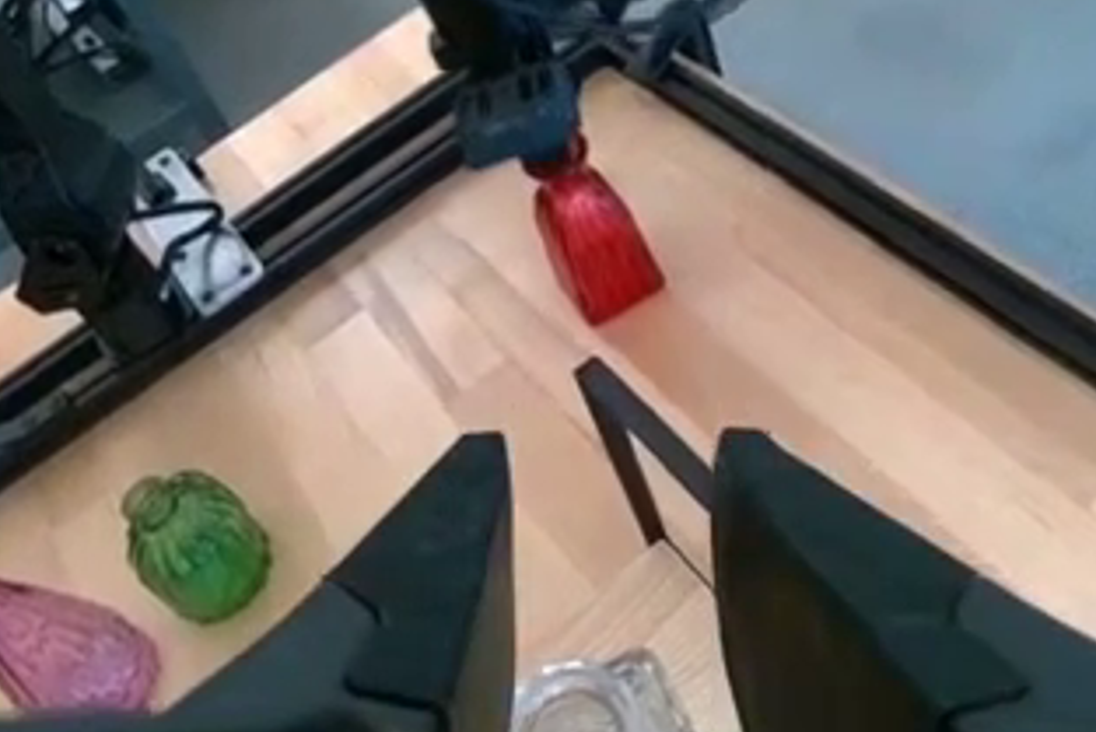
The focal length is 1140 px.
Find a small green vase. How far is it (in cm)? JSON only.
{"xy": [201, 558], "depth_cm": 58.9}
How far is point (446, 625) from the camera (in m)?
0.069
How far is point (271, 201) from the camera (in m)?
0.801
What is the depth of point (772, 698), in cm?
8.5
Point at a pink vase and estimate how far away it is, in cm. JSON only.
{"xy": [61, 653], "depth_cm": 55.9}
